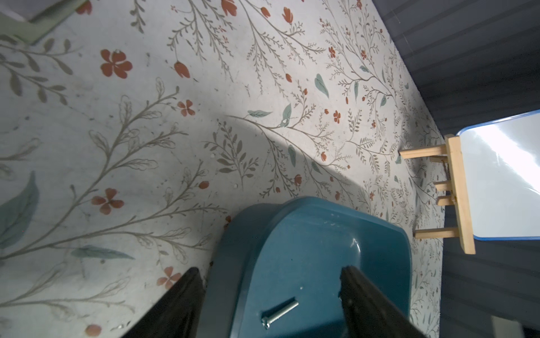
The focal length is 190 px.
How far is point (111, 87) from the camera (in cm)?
11.4
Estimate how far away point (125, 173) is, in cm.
11.7
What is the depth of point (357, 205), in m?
0.28
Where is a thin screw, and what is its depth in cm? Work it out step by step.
Position in the image: (269, 319)
Endpoints: (263, 324), (295, 300)
Size in the image = sqrt((295 - 263)^2 + (324 - 300)^2) = 40 px
Physical size: about 3.8 cm
Depth = focal length * physical size / size in the image = 190 * 3.8 / 40 = 18.1 cm
